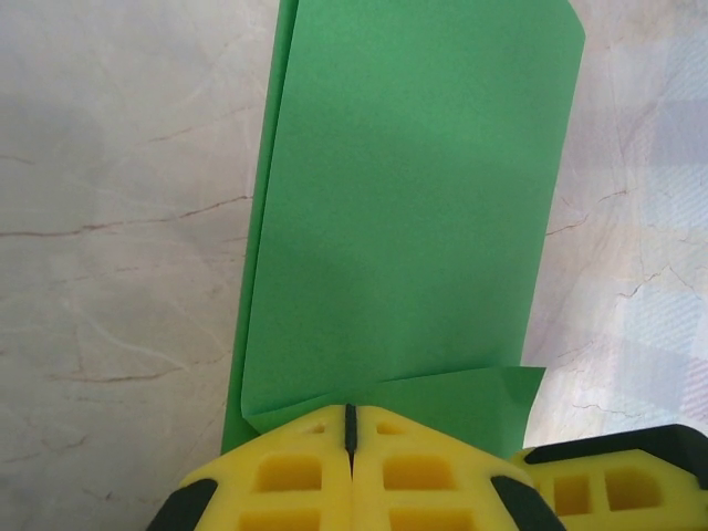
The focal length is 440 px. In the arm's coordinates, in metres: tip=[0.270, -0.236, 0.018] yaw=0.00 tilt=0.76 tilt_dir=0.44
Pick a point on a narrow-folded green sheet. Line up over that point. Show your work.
Narrow-folded green sheet: pixel (409, 199)
Going straight down, the gripper lands at: (343, 426)
Error right in the picture ≈ 0.018 m
Error up in the picture ≈ 0.048 m
Picture right, in the arm's axes = (cos(yaw), sin(yaw)) = (cos(0.00), sin(0.00)) = (1.000, 0.000)
Picture up, in the arm's axes = (-sin(yaw), cos(yaw)) = (0.000, 1.000)
Move = error right * picture right + error up * picture up = 0.018 * (1.000, 0.000) + 0.048 * (0.000, 1.000) = (0.018, 0.048) m
Goal = tip + move = (0.270, -0.236) + (0.018, 0.048) = (0.288, -0.188) m
Length of the move = sqrt(0.018^2 + 0.048^2) = 0.051 m
Lined up before the move (within 0.02 m)? 0.051 >= 0.02, so no
